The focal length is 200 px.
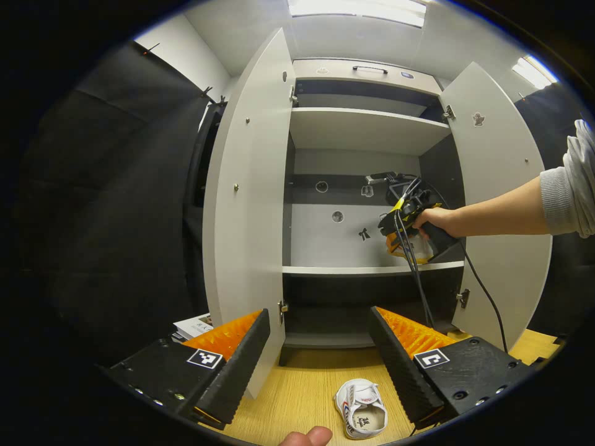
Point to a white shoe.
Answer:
(362, 409)

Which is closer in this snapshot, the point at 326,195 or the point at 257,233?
the point at 257,233

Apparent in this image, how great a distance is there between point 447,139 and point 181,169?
107.7 cm

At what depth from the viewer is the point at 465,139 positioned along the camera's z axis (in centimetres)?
33.0

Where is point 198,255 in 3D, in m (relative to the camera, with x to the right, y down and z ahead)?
(-0.480, 0.172, 0.858)

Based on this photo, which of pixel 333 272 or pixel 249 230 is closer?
pixel 249 230

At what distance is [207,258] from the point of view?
161 millimetres

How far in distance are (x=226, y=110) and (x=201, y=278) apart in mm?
898

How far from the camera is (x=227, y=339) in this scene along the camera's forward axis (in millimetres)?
101

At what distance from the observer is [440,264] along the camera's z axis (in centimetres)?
34.4

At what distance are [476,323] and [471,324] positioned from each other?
0.065 ft

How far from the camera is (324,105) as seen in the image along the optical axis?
595 mm

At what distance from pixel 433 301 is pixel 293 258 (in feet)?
1.617

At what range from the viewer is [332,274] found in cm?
38.6

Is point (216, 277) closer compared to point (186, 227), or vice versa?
point (216, 277)

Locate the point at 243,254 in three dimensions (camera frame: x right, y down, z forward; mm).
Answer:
(-64, 41, 225)

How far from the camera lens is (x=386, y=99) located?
504 mm

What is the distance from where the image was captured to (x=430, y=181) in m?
0.549
